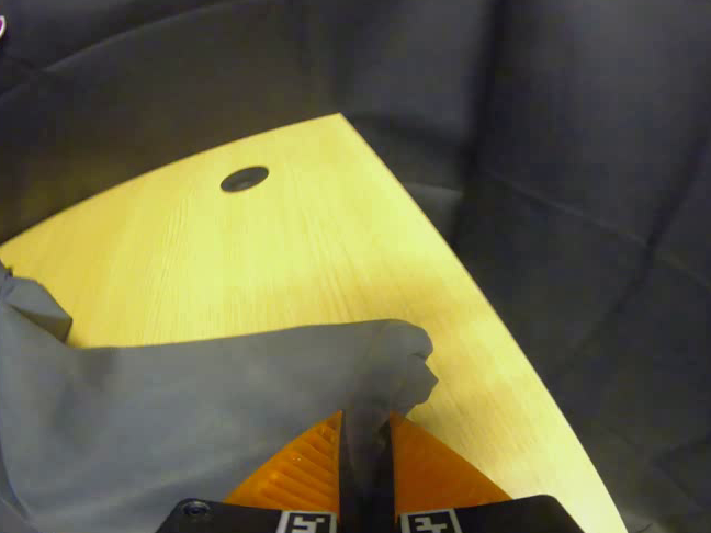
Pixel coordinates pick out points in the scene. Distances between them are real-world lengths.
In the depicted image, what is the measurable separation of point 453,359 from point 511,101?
0.363 m

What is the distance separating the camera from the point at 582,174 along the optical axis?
0.312m

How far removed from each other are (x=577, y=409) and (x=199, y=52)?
0.744 m

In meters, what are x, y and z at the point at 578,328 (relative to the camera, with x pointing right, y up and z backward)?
(0.288, -0.090, -0.383)

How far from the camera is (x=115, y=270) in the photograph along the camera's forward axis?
0.264 m

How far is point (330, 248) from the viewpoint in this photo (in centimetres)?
23.0

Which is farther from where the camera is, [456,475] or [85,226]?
[85,226]

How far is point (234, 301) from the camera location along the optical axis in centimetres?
21.0

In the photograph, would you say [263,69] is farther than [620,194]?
Yes

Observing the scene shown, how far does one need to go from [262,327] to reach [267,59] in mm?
363

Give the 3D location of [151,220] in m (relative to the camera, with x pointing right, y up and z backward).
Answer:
(-0.208, 0.053, -0.316)

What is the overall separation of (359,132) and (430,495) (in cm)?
47.5

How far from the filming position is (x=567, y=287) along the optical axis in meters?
0.380

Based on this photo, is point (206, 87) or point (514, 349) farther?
point (206, 87)

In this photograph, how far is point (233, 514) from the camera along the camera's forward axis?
0.061 meters

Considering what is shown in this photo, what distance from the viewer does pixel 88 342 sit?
0.203 m

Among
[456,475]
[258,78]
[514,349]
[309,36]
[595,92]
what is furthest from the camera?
[258,78]

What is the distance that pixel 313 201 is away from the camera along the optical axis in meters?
0.279

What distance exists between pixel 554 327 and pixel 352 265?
35.2 centimetres

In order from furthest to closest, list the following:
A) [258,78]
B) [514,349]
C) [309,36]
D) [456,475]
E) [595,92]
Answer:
1. [258,78]
2. [309,36]
3. [595,92]
4. [514,349]
5. [456,475]

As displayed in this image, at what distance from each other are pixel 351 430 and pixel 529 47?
434mm

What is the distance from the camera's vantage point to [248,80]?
366mm

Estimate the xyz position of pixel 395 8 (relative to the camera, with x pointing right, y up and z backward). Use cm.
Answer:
(4.8, 35.7, -31.6)
